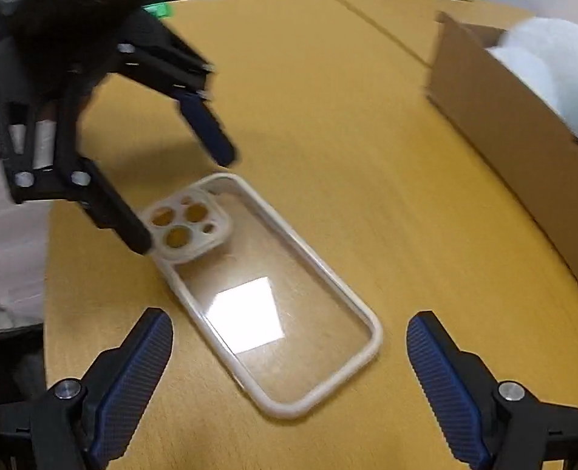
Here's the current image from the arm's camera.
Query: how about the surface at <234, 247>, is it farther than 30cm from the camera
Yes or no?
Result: No.
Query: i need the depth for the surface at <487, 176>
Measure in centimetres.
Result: Roughly 25.9cm.
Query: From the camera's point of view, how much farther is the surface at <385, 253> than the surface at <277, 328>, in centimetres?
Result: Roughly 3.0cm.
